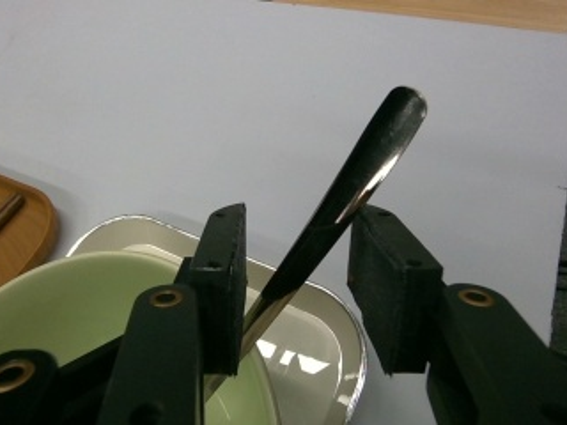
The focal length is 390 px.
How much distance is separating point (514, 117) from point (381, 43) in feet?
0.332

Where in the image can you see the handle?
(339, 208)

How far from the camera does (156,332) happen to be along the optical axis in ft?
0.197

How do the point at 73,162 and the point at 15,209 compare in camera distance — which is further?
the point at 73,162

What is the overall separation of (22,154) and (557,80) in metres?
0.342

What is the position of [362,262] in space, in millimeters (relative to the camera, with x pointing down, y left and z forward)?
(11, -17, 86)

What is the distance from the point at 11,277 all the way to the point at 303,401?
167mm

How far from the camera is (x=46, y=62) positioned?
31.4 centimetres

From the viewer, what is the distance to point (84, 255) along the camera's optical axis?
125 millimetres

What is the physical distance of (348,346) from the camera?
0.513ft

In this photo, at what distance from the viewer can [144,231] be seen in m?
0.190

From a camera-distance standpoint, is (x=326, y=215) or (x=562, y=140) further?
(x=562, y=140)

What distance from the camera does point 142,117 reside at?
0.850 feet

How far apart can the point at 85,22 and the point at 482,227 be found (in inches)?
14.33

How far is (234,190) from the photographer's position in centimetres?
21.5

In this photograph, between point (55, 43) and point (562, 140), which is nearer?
point (562, 140)

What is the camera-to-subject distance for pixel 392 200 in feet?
0.654

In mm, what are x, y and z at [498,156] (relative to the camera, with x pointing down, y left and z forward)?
(-29, -113, 206)
